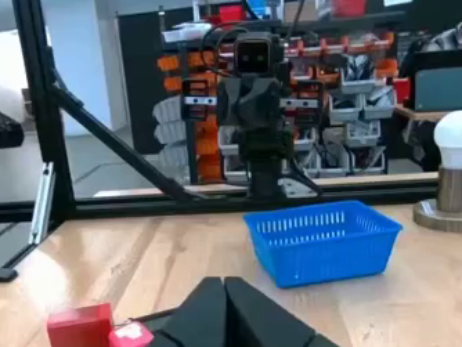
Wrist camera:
Q1. What's the distance to the red block at (79, 326) from the camera position?
A. 29.9 inches B. 15.2 inches C. 7.7 inches D. 3.9 inches
A1. B.

Q2. The red block at (79, 326) — how much sideways and how much up or down to line up?
A. left by 3.8 inches, then down by 6.6 inches B. right by 3.8 inches, then up by 6.6 inches C. left by 3.8 inches, then up by 6.6 inches D. right by 3.8 inches, then down by 6.6 inches
A2. A.

